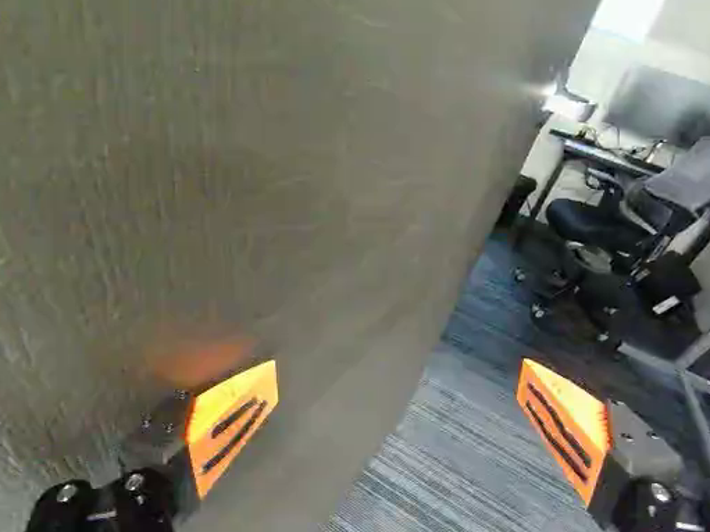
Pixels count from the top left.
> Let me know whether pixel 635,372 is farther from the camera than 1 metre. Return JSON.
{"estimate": true}
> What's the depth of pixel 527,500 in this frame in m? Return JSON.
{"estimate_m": 0.95}
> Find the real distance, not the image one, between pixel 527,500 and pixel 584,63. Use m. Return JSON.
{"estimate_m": 2.75}
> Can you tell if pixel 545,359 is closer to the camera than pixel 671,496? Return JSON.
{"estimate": false}
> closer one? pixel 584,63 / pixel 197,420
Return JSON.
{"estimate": "pixel 197,420"}
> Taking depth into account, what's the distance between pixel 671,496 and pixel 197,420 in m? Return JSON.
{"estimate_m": 0.17}
